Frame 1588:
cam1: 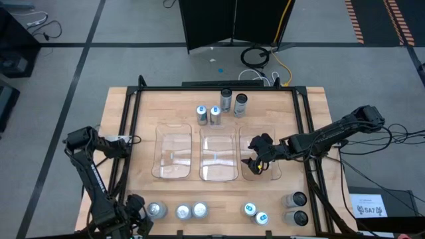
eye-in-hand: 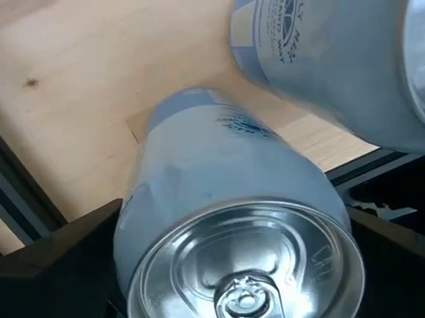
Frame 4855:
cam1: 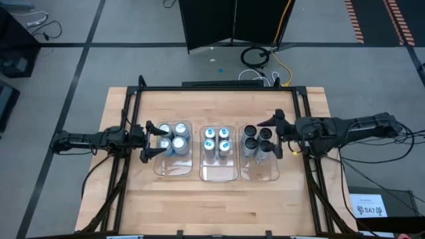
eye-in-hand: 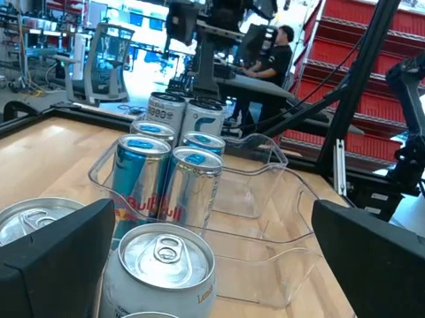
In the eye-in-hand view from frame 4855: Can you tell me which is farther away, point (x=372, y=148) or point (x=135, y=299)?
point (x=372, y=148)
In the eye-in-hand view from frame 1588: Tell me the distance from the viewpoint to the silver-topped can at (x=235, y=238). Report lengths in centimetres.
6.7cm
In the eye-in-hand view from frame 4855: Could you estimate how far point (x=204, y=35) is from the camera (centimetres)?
47.8cm
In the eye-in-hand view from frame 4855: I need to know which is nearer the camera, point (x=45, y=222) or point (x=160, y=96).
point (x=45, y=222)
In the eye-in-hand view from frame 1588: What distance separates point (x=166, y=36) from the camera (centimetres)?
16.0cm
